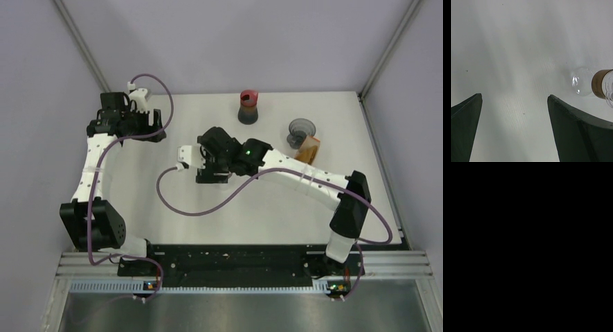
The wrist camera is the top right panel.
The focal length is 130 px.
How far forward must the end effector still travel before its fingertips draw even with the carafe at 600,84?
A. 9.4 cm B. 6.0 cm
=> A
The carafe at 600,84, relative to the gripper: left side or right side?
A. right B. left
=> A
